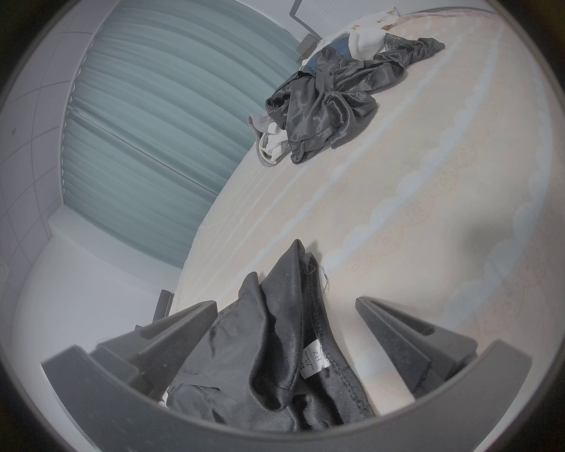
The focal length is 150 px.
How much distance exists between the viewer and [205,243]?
2.136 ft

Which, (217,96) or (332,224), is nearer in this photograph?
(332,224)

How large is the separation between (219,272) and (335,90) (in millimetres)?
409

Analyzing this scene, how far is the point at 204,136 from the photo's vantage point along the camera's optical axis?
1215 mm

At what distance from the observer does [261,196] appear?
32.6 centimetres

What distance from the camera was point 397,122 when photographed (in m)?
0.12

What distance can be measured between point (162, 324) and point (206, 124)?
5.284ft

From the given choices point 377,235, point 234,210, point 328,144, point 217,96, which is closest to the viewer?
point 377,235

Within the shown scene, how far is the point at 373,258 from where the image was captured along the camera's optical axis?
0.09 m

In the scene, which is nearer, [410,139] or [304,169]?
[410,139]

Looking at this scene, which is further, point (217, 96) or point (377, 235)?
point (217, 96)

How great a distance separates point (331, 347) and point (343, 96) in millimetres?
271

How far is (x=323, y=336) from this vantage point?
0.290ft

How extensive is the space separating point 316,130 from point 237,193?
42.3cm

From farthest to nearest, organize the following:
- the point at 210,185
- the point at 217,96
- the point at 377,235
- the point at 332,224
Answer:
the point at 210,185
the point at 217,96
the point at 332,224
the point at 377,235

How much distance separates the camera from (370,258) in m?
0.10

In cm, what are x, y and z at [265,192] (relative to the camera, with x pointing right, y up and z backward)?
(-3.6, 7.3, -31.5)

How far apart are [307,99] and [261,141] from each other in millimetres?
172

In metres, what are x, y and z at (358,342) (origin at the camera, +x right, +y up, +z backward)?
(0.046, -0.070, -0.073)

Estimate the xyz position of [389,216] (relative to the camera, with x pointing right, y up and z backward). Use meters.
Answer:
(0.076, 0.008, -0.095)

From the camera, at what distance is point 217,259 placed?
1.263 feet

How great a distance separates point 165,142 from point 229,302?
1684 millimetres

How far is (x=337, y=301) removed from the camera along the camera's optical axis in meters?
0.10
